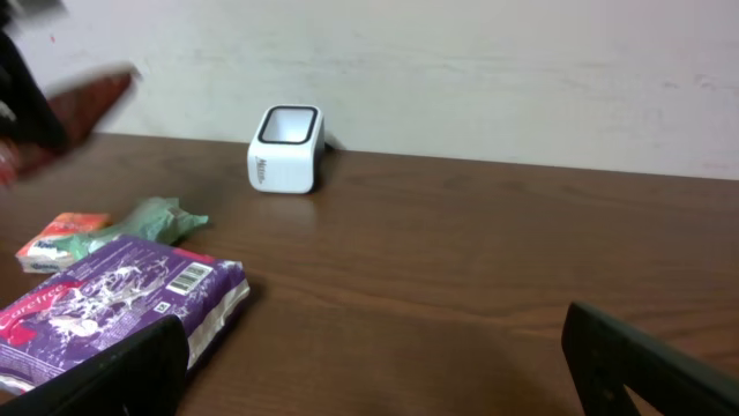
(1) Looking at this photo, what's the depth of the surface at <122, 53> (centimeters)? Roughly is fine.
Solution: 61
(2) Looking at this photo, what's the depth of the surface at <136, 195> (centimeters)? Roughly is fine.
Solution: 50
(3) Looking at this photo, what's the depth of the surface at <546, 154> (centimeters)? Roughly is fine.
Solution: 56
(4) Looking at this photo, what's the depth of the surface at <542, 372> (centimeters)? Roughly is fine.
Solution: 27
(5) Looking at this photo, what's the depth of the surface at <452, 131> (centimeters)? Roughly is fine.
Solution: 57
